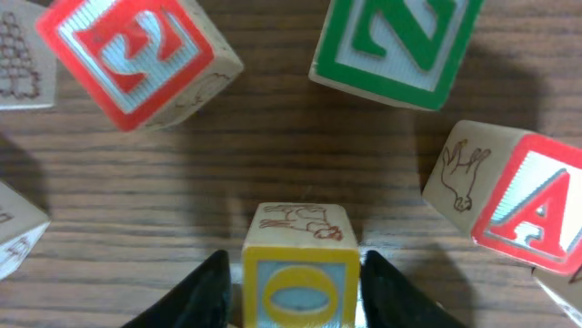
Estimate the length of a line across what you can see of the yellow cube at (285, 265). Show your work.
Physical span ≈ 2.9 cm
Opposite edges: (244, 265), (359, 265)
Span in the image = 359 - 244 = 115 px
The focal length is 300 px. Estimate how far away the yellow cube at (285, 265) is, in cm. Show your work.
Distance from the camera = focal length * physical span / span in the image = 300 * 2.9 / 115 = 7.6 cm
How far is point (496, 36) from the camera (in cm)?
8.9
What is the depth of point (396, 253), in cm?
10.6
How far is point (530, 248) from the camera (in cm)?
7.2
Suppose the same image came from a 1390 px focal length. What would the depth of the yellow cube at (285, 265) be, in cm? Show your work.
Distance from the camera = focal length * physical span / span in the image = 1390 * 2.9 / 115 = 35.1 cm
